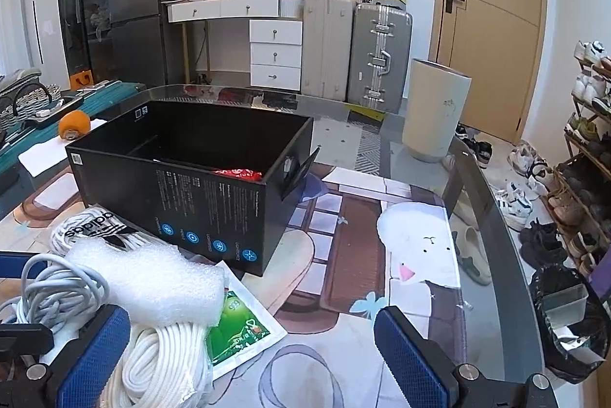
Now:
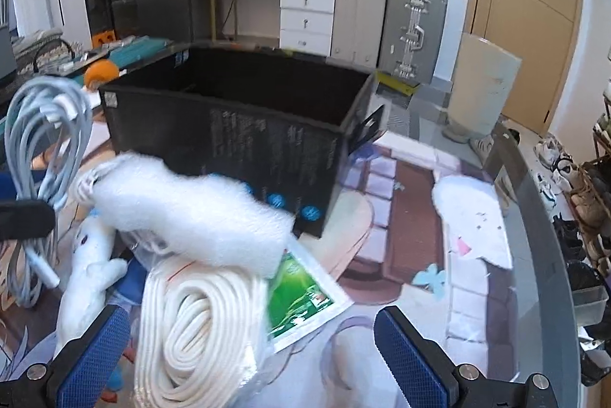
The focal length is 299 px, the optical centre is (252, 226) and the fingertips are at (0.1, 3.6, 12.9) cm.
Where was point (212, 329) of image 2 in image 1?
[159, 358]
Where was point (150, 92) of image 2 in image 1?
[108, 153]
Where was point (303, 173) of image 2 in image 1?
[236, 222]
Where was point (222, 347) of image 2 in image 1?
[166, 372]
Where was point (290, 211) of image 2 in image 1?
[225, 262]
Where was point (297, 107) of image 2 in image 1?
[239, 157]
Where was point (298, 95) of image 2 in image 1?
[246, 142]
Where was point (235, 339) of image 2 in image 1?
[177, 366]
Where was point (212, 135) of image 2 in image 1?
[160, 191]
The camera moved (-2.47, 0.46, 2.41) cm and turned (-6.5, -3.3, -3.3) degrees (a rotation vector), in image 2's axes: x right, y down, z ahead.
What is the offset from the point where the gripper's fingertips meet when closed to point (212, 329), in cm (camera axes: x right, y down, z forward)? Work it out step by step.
Same point in image 1: (159, 358)
Lens distortion: too large to triangulate
Depth ~ 11.5 cm
Right of the camera ~ -1.6 cm
Down from the camera ~ 4.2 cm
Offset = (right, down, depth) - fingertips = (-1.6, 4.2, 11.5) - (0.1, 3.6, 12.9) = (-1.7, 0.6, -1.4) cm
Between the fingers? yes
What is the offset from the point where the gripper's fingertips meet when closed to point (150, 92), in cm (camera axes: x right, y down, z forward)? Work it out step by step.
Same point in image 1: (108, 153)
Lens distortion: too large to triangulate
Depth ~ 16.3 cm
Right of the camera ~ -6.3 cm
Down from the camera ~ -8.2 cm
Offset = (right, down, depth) - fingertips = (-6.3, -8.2, 16.3) - (0.1, 3.6, 12.9) = (-6.4, -11.8, 3.4) cm
Between the fingers? no
